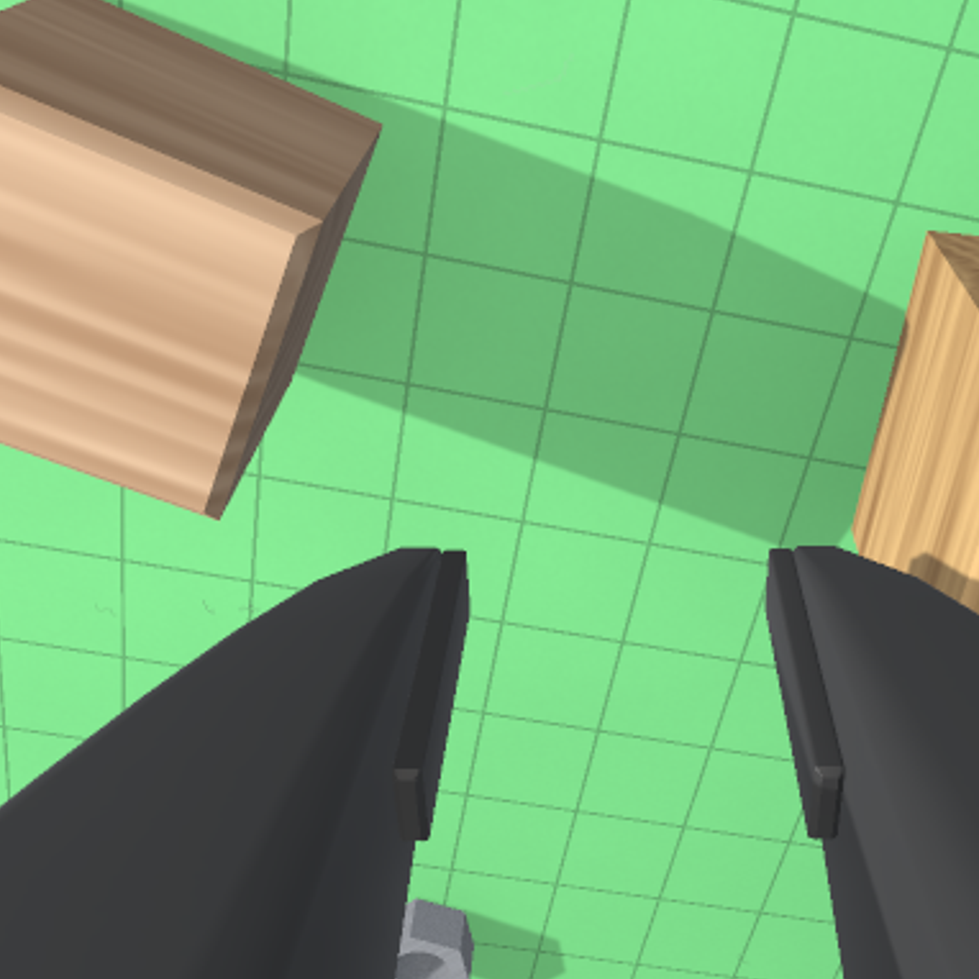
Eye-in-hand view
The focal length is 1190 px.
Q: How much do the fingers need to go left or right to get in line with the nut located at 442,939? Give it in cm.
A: Around 2.5 cm left.
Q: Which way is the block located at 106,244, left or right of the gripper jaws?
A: Should be left.
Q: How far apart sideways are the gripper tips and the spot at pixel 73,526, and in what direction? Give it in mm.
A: Estimate: 63 mm left.
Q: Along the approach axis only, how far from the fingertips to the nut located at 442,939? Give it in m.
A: Something like 0.026 m.
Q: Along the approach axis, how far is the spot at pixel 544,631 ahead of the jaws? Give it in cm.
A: Approximately 3.0 cm.
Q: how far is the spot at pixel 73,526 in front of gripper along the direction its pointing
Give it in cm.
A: Estimated 2.9 cm.
